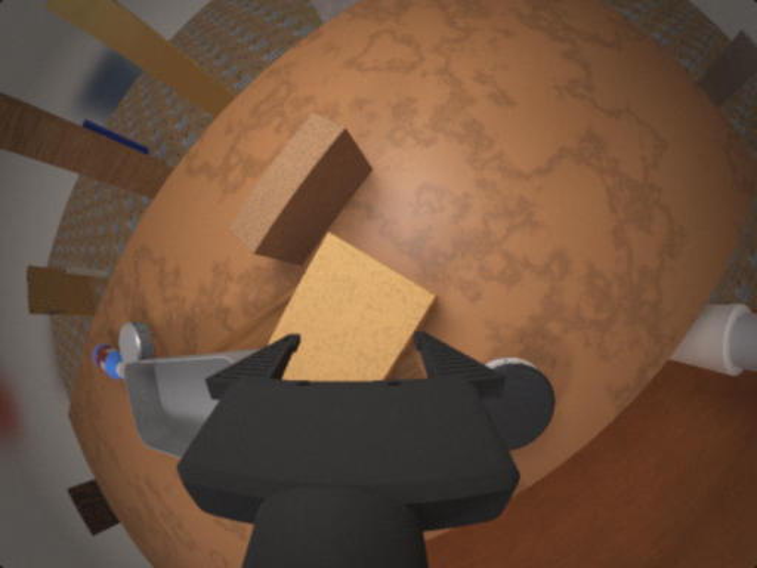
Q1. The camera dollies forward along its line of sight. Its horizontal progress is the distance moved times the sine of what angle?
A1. 15°

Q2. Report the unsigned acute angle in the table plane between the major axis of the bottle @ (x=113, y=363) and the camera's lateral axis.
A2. 5°

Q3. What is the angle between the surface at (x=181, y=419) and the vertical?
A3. 90°

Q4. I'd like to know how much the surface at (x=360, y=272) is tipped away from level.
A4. 0°

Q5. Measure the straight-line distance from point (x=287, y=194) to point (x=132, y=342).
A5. 38.8 centimetres

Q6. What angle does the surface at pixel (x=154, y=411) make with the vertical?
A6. 1°

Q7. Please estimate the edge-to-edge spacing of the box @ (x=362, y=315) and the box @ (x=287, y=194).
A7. 3.0 centimetres

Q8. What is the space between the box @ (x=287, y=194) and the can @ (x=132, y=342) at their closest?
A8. 29.7 centimetres

